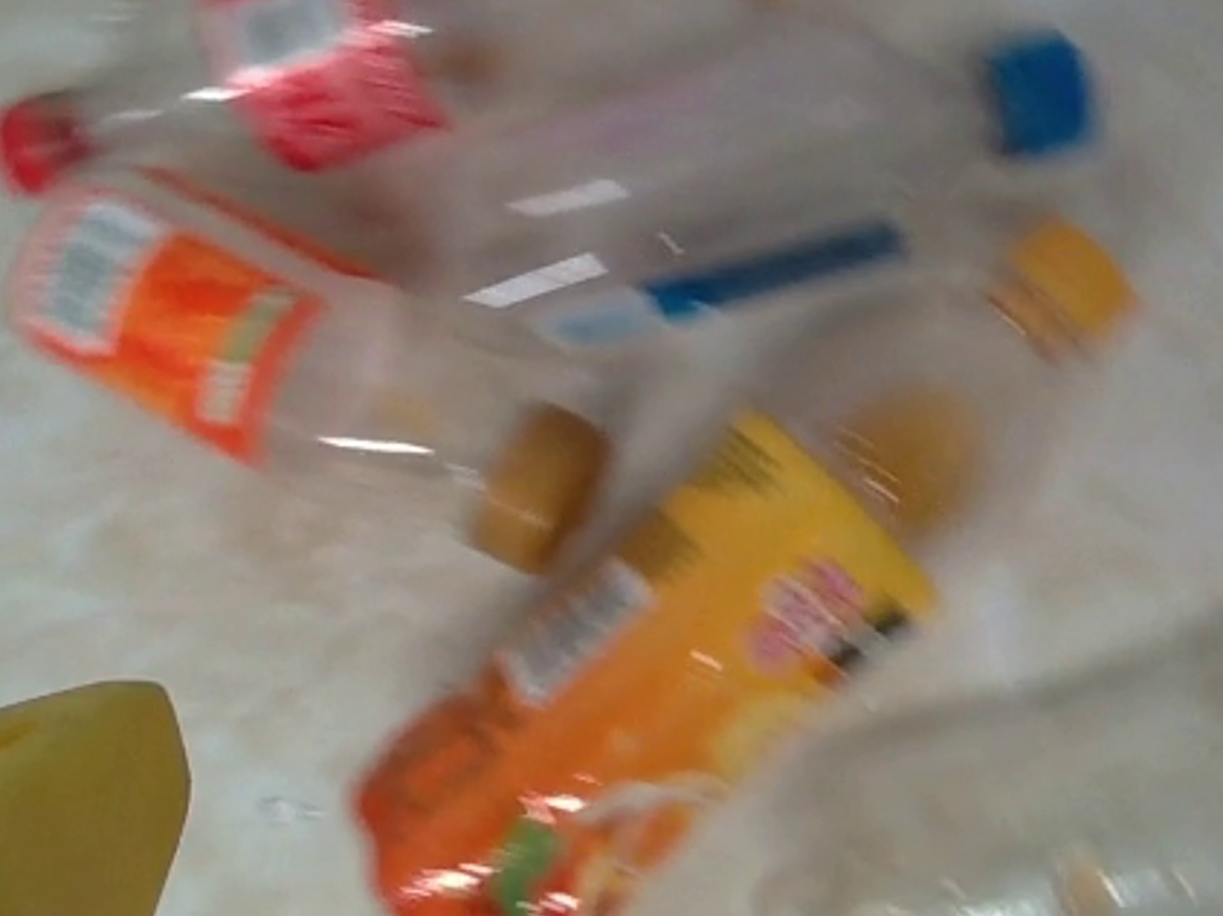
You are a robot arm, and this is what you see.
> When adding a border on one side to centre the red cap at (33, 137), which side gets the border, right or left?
left
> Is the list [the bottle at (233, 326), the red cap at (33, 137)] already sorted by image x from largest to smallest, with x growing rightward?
yes
